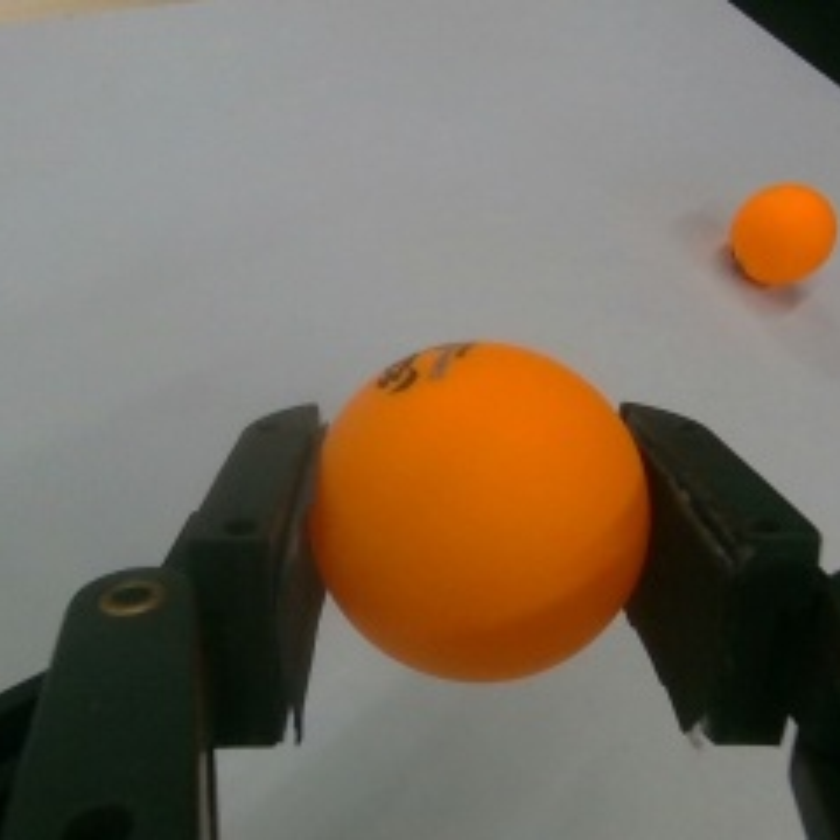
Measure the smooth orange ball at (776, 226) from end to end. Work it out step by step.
True size: about 3.9 cm
Opposite edges: (749, 199), (818, 268)
Apparent size = sqrt((818 - 749)^2 + (268 - 199)^2) = 98 px
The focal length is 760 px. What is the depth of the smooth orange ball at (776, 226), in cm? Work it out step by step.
Depth = focal length * true size / apparent size = 760 * 3.9 / 98 = 30.2 cm
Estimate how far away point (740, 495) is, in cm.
6.9
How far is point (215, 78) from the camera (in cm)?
30.5
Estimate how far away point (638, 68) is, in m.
0.40
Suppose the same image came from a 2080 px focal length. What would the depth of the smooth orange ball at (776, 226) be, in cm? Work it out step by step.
Depth = focal length * true size / apparent size = 2080 * 3.9 / 98 = 82.8 cm
